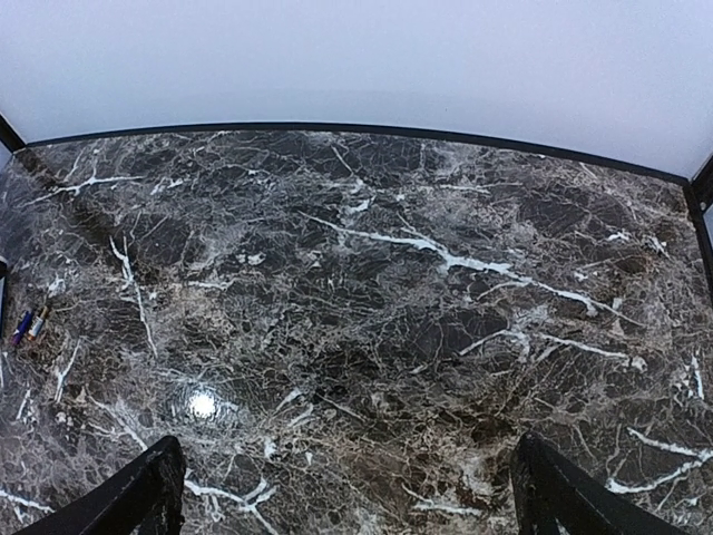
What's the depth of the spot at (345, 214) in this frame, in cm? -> Somewhere near 35.0 cm.
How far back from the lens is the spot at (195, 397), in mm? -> Around 283 mm.
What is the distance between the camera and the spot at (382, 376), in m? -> About 0.275 m.
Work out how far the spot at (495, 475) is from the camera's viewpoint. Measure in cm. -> Close to 22.9 cm.
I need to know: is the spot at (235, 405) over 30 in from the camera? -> no
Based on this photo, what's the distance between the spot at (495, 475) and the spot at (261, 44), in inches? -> ~17.8 in
